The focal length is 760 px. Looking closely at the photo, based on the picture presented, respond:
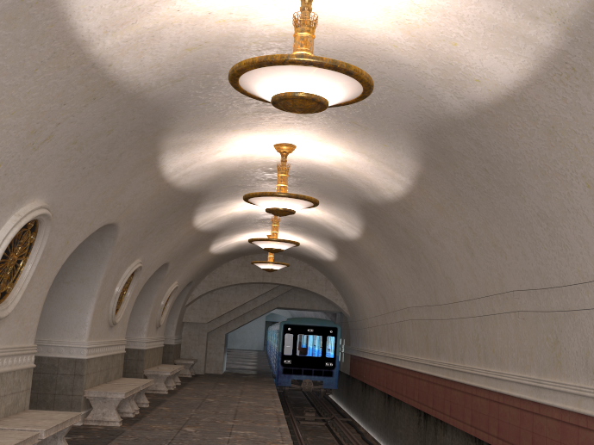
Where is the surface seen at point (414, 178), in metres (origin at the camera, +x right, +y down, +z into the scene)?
(1.46, -0.55, 9.48)

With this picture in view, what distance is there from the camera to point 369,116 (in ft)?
26.9

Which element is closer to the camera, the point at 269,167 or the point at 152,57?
the point at 152,57

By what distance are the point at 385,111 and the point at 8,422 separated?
488cm

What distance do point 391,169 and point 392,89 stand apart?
103 inches

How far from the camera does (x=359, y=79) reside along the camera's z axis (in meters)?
5.06

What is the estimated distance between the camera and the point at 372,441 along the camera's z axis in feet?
62.1

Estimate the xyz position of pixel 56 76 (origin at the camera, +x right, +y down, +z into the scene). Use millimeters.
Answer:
(-1760, -1073, 5659)

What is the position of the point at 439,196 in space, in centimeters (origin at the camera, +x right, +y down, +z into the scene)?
(175, -32, 934)

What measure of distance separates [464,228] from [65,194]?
4.68m

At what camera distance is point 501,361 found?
9.42 m

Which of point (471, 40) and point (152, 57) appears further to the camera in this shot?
point (152, 57)

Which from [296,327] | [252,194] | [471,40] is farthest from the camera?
[296,327]

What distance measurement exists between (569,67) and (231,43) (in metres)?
2.80

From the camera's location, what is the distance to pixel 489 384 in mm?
9847

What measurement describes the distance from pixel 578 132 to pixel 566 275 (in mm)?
1918

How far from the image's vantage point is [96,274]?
11.4m

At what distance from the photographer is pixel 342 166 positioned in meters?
10.7

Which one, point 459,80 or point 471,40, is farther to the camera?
point 459,80

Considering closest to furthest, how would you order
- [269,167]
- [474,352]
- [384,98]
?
[384,98], [474,352], [269,167]

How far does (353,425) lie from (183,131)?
15047mm

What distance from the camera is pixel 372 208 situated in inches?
484

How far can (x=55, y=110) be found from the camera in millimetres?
6153
